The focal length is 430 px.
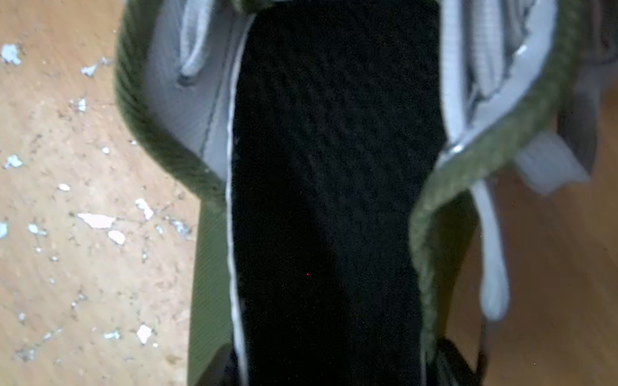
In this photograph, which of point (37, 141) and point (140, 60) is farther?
point (37, 141)

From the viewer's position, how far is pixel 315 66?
0.304ft

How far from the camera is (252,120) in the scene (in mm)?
94

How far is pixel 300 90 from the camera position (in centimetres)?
9.3

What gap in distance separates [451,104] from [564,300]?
0.418ft

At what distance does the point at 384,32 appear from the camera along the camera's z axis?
9.1 centimetres

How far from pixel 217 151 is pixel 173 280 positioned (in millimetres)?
97

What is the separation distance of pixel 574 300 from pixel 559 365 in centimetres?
2.3

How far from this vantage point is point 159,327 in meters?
0.180

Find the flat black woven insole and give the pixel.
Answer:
(332,172)

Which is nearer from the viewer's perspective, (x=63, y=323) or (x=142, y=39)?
(x=142, y=39)

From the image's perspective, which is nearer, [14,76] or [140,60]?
[140,60]

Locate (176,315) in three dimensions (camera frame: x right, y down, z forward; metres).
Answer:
(-0.052, 0.043, 0.179)

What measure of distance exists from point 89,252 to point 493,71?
0.165 m

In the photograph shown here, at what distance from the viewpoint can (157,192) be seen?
0.175m

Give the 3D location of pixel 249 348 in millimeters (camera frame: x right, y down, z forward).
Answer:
(-11, 27, 89)

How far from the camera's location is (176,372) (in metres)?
0.182

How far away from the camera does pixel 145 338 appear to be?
0.595ft
